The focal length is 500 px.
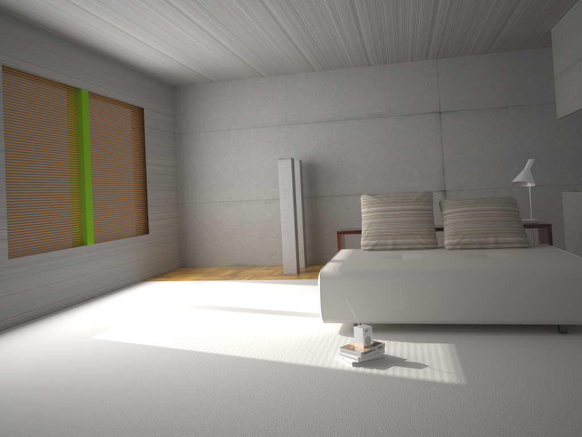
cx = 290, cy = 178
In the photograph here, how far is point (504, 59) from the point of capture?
300 inches

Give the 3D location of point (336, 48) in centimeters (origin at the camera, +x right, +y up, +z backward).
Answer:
(64, 180, -697)

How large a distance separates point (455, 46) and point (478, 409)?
5.67 meters

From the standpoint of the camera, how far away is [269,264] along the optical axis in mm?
8353

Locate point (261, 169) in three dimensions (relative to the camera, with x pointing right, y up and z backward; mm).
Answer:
(-500, 150, -8414)

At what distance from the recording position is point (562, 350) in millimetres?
3438

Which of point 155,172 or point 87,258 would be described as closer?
point 87,258

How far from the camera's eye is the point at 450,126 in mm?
7765

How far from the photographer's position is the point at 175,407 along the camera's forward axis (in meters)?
2.83

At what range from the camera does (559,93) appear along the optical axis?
6.46m

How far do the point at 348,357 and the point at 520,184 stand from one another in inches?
130

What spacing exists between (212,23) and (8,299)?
358 centimetres

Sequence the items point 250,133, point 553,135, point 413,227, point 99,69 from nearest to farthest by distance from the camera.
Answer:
1. point 413,227
2. point 99,69
3. point 553,135
4. point 250,133

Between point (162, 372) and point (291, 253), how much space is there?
4.00 m

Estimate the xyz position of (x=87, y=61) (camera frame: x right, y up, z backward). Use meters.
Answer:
(-2.59, 1.48, -6.38)

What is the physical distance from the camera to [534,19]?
6139 millimetres

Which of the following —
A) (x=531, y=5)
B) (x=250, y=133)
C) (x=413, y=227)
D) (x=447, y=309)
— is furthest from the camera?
(x=250, y=133)

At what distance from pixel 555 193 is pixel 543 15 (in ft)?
8.93

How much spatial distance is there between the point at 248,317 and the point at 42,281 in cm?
233

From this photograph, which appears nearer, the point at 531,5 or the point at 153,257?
the point at 531,5

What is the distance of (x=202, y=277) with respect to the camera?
744 centimetres

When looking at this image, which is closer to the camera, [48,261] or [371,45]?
[48,261]

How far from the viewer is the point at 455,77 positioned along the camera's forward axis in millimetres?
7760
